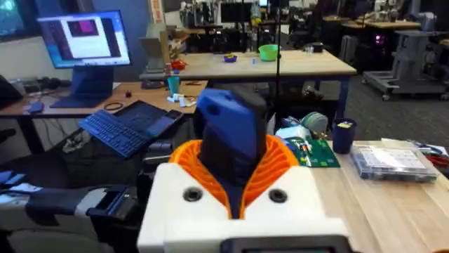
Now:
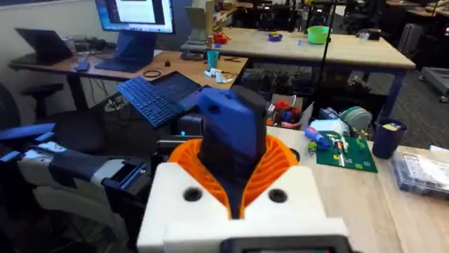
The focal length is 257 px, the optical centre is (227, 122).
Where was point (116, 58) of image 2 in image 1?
[72, 95]
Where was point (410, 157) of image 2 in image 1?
[365, 149]
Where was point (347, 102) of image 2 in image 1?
[304, 110]
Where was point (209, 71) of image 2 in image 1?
[172, 97]
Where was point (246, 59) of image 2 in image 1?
[206, 81]
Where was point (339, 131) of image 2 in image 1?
[302, 135]
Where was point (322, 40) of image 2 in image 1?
[273, 57]
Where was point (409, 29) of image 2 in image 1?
[346, 40]
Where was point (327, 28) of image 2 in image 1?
[276, 46]
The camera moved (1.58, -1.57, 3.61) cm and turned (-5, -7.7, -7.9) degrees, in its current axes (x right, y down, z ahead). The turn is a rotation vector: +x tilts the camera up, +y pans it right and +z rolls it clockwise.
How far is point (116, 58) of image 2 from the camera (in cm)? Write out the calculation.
Match in image 1: (72, 95)
Lens distortion: small
Corrected for the turn = (72, 95) rotated by (5, 7.7, 7.9) degrees = (120, 57)
Parallax in x = 120 − 116 = 4 px, too small to triangulate
Estimated depth ≈ 187.2 cm
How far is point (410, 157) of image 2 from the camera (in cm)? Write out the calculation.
Match in image 1: (365, 149)
Lens distortion: small
Corrected for the turn = (365, 149) rotated by (5, 7.7, 7.9) degrees = (408, 150)
Parallax in y = 150 − 157 = -7 px, too small to triangulate
Estimated depth ≈ 71.0 cm
